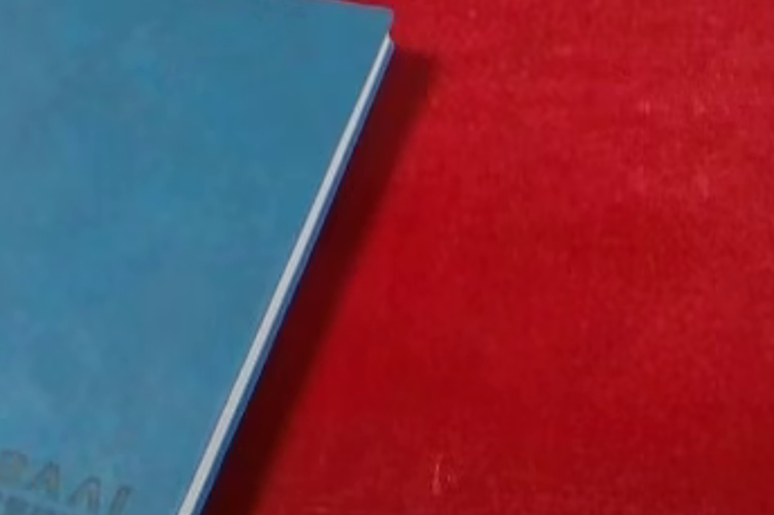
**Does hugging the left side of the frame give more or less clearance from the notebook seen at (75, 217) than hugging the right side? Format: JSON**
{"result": "less"}

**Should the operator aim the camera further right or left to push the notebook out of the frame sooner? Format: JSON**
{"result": "right"}

